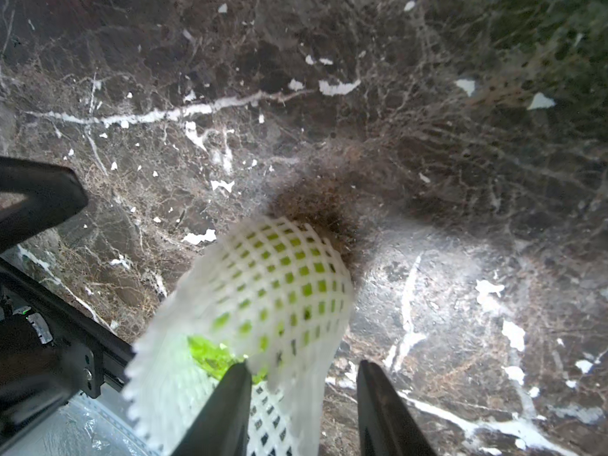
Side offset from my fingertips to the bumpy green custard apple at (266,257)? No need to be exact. left 2 centimeters
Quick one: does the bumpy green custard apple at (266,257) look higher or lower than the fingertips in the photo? higher
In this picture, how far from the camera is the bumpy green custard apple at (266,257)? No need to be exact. 14 centimeters
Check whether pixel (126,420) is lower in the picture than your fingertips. yes
